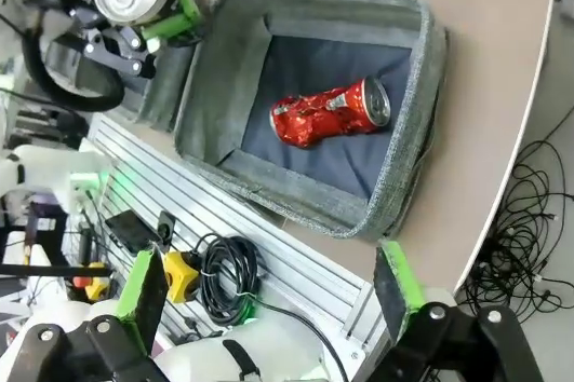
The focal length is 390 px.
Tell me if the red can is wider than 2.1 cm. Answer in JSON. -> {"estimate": true}
